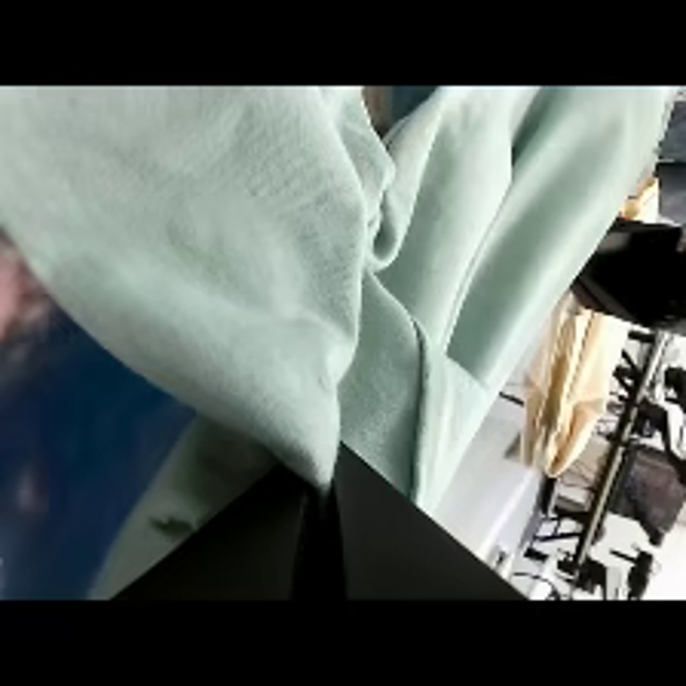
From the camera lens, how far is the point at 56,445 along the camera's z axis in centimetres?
20.2

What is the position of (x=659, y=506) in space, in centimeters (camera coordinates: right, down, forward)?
(137.0, 61.2, 296.1)

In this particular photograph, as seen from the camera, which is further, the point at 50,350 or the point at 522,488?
the point at 522,488

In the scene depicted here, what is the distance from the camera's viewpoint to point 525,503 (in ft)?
2.999

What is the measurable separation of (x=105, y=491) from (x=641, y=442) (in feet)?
9.160

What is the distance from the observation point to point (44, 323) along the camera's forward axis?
0.607 ft

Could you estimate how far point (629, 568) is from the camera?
118.91 inches

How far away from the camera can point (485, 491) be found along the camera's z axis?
2.300 ft

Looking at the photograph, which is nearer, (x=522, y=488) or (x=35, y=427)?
(x=35, y=427)

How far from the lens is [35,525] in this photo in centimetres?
20.3

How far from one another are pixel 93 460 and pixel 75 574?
0.036 meters

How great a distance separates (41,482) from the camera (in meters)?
0.201

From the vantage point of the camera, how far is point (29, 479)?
0.646ft

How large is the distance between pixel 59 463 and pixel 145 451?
31 millimetres

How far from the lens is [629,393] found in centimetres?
261.8

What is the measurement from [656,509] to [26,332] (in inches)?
126.66

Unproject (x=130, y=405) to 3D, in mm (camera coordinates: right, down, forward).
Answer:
(-57, 15, 219)

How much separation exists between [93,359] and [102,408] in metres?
0.017

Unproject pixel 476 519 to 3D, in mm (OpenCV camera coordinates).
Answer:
(148, 156, 697)

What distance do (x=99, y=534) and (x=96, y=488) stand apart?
1.6cm
